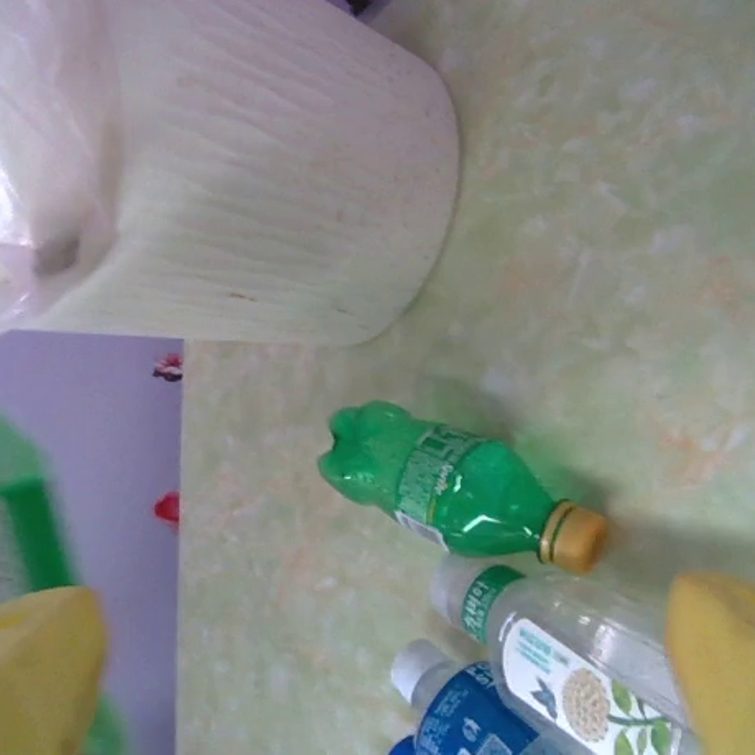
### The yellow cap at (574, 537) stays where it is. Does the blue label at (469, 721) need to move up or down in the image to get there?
Up.

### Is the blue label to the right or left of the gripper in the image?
Right.

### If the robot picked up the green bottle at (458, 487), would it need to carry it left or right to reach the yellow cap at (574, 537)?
Right.

